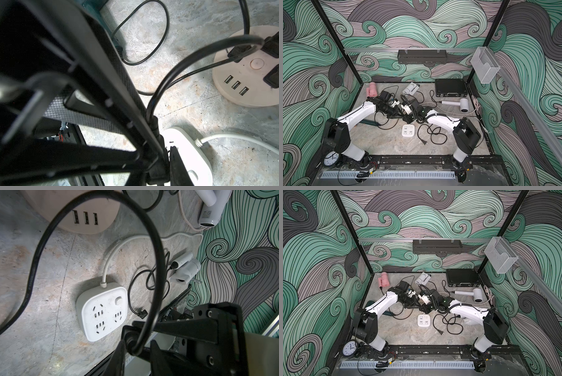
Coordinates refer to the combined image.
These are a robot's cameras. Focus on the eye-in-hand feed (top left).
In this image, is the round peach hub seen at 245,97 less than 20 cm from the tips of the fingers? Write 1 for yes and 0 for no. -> 1
